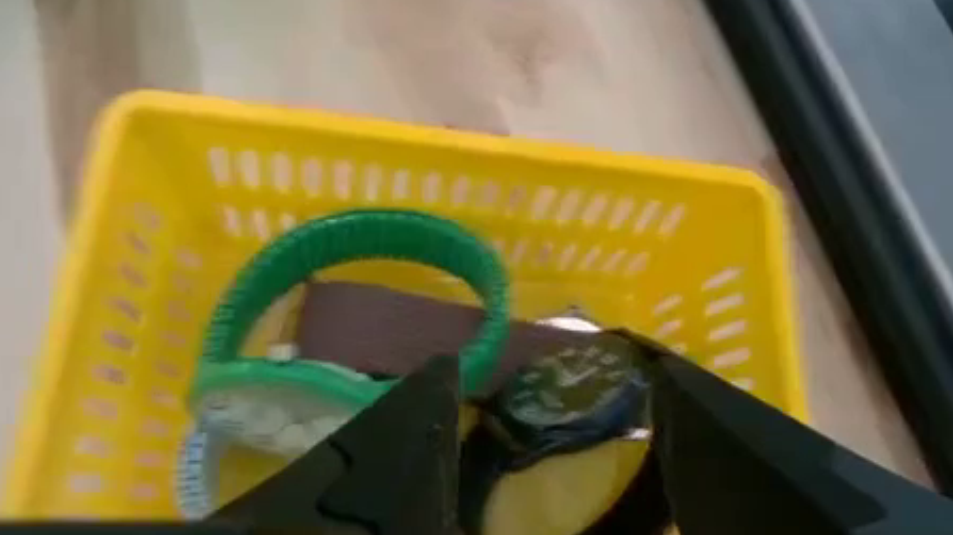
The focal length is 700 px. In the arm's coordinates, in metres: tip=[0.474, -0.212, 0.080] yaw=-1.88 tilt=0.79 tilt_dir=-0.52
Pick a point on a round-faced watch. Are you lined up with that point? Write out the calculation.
Round-faced watch: pixel (267, 401)
Where the gripper would land if lowered straight down: (497, 436)
Offset right in the picture: about -0.049 m
Offset up in the picture: about 0.005 m
Picture right, in the arm's axes = (cos(yaw), sin(yaw)) = (cos(-1.88), sin(-1.88)) = (-0.304, -0.953)
Picture up, in the arm's axes = (-sin(yaw), cos(yaw)) = (0.953, -0.304)
Move = offset right * picture right + offset up * picture up = -0.049 * (-0.304, -0.953) + 0.005 * (0.953, -0.304) = (0.020, 0.045) m
New position = tip + move = (0.474, -0.212) + (0.020, 0.045) = (0.494, -0.167) m
Length of the move = sqrt(0.020^2 + 0.045^2) = 0.049 m
Lined up (within 0.02 m)? 0.049 >= 0.02, so no
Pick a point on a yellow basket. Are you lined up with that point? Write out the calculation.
Yellow basket: pixel (636, 239)
Where the gripper would land if lowered straight down: (497, 436)
Offset right in the picture: about 0.041 m
Offset up in the picture: about 0.056 m
Picture right, in the arm's axes = (cos(yaw), sin(yaw)) = (cos(-1.88), sin(-1.88)) = (-0.304, -0.953)
Picture up, in the arm's axes = (-sin(yaw), cos(yaw)) = (0.953, -0.304)
Move = offset right * picture right + offset up * picture up = 0.041 * (-0.304, -0.953) + 0.056 * (0.953, -0.304) = (0.041, -0.056) m
New position = tip + move = (0.474, -0.212) + (0.041, -0.056) = (0.515, -0.268) m
Length of the move = sqrt(0.041^2 + (-0.056)^2) = 0.069 m
Lined up (within 0.02 m)? 0.069 >= 0.02, so no
